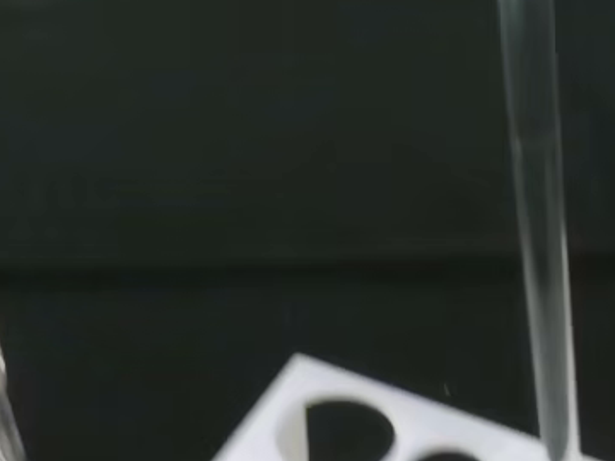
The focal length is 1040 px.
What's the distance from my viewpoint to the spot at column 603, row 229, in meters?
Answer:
0.473 m
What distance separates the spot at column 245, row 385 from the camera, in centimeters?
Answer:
40.3 cm
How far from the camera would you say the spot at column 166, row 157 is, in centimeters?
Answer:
53.6 cm
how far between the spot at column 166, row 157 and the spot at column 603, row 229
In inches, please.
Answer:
8.6 in
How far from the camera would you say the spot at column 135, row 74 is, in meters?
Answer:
0.609 m
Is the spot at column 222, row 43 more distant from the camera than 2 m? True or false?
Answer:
False
